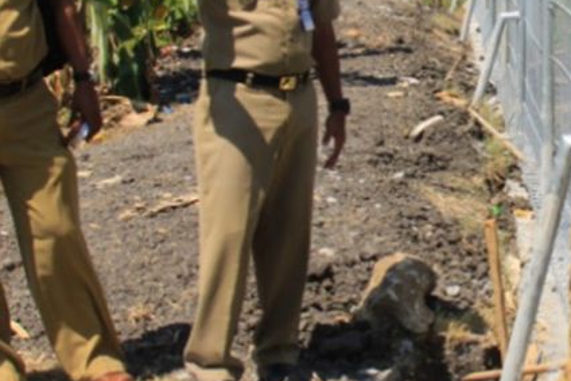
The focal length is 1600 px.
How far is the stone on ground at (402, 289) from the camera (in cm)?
597.3
